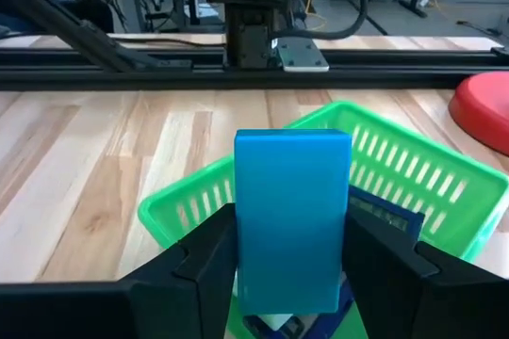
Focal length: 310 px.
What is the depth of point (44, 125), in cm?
27.8
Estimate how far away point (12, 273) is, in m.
0.17
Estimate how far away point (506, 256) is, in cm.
18.7
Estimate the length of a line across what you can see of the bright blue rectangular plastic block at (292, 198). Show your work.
Real size ≈ 6.4 cm
Opposite edges: (292, 130), (292, 313)
Apparent size = 313 − 130 = 183 px
